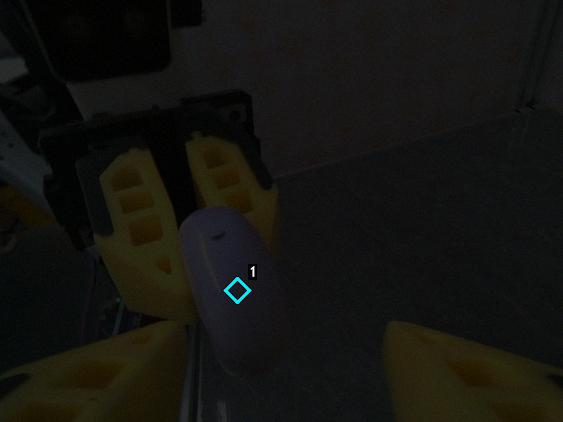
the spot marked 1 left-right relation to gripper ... Left.
